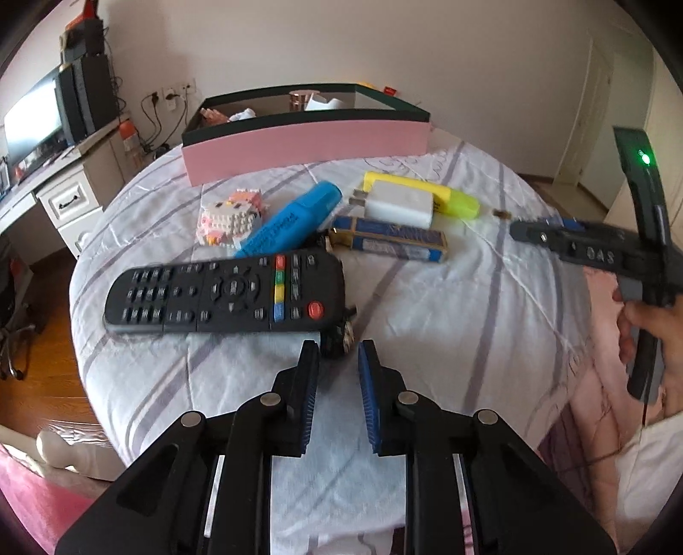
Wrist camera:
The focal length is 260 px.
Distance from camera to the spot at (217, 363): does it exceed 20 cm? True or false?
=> false
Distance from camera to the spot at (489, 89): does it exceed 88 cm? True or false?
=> true
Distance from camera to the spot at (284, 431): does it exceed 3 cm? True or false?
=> true
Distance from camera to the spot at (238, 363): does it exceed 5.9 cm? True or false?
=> true
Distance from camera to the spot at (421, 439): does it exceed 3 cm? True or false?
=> true
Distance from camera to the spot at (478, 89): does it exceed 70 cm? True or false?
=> true
